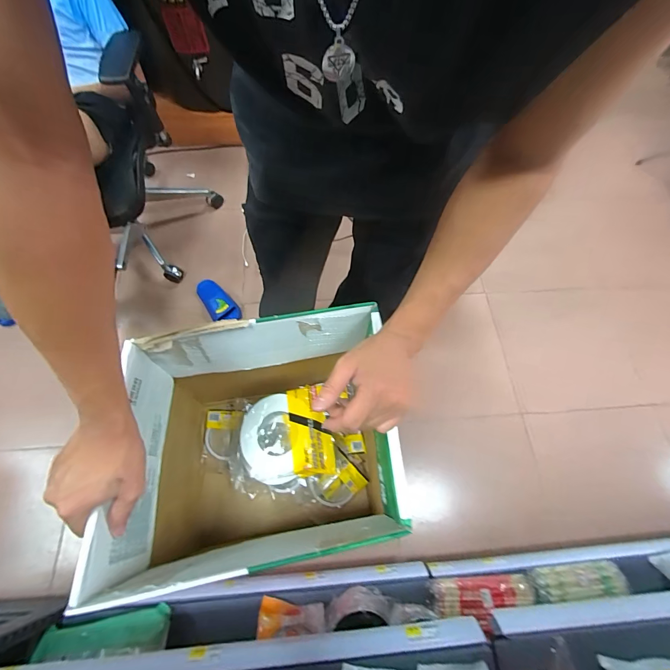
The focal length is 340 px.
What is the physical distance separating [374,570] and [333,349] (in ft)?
2.174

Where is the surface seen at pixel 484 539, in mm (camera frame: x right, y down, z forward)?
(462, 630, 1039)

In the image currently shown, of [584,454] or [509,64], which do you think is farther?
[584,454]

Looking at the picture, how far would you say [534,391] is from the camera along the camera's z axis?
6.149ft

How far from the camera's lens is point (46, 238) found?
22.4cm

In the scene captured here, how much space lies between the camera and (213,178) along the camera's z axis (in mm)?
1754

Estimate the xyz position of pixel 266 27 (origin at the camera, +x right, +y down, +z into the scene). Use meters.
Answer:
(-0.048, -0.215, 0.236)

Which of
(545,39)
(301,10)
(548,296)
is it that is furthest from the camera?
(548,296)

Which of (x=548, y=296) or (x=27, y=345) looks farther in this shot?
(x=548, y=296)

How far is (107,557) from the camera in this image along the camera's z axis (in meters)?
0.361

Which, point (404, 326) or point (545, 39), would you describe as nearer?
point (545, 39)

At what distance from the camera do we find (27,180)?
0.677 ft

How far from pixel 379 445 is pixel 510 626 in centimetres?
64.4

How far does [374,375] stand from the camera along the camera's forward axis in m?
0.361

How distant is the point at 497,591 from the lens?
820 millimetres

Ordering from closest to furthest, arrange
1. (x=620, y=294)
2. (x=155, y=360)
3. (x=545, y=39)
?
(x=545, y=39) → (x=155, y=360) → (x=620, y=294)

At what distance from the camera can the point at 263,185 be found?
517 mm

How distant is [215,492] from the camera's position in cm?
65.5

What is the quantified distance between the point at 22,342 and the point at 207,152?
1229 millimetres

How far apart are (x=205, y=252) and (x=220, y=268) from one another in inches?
3.53

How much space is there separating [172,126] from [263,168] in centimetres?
147.6

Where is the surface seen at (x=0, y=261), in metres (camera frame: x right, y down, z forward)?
(-0.214, -0.047, 0.215)
